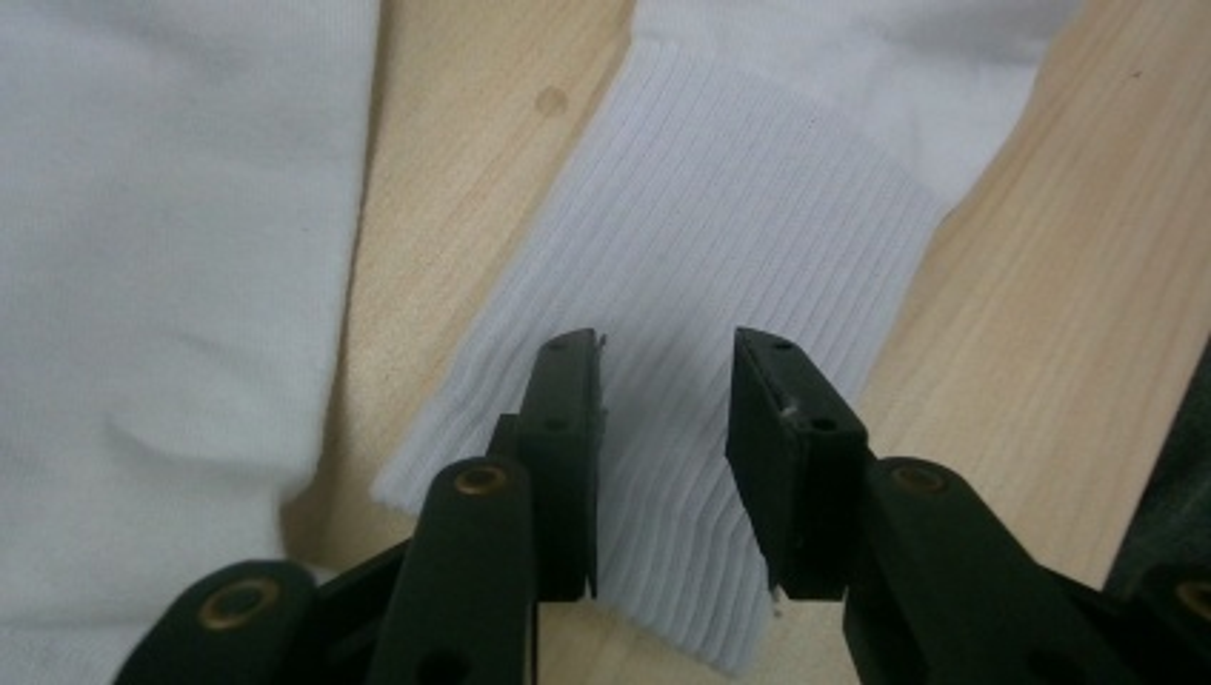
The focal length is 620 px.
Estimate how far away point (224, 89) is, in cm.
11.2
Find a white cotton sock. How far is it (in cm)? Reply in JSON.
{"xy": [795, 132], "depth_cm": 13.1}
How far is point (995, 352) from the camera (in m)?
0.13
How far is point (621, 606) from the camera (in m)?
0.11
